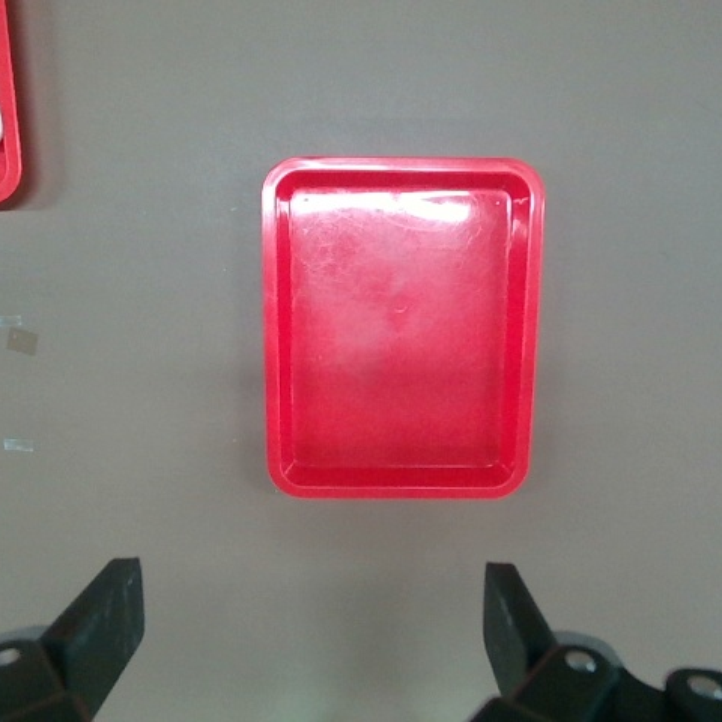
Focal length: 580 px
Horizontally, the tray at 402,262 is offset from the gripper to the right.
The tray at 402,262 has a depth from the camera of 0.577 m.
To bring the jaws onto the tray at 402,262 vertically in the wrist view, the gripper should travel 0.111 m up.
